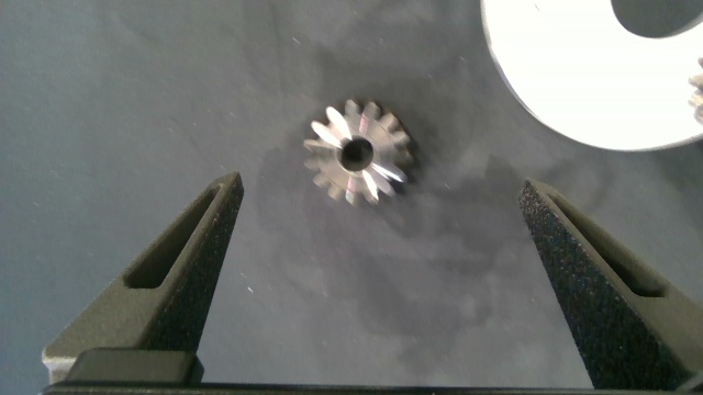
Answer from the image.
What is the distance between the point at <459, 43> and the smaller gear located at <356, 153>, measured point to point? Looks like 6.5 cm.
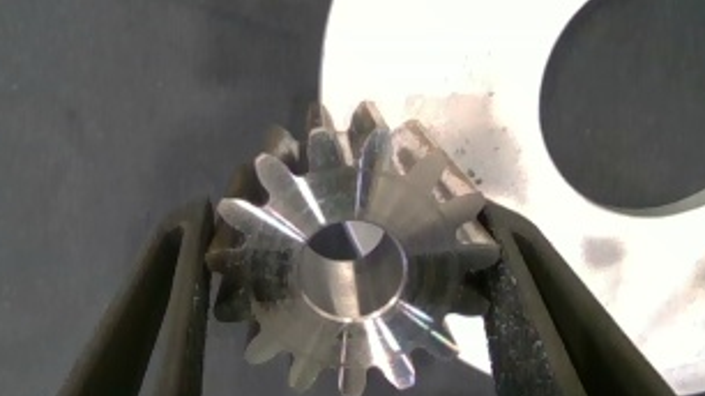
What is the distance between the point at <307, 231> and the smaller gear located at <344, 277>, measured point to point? Looks like 1.5 cm.
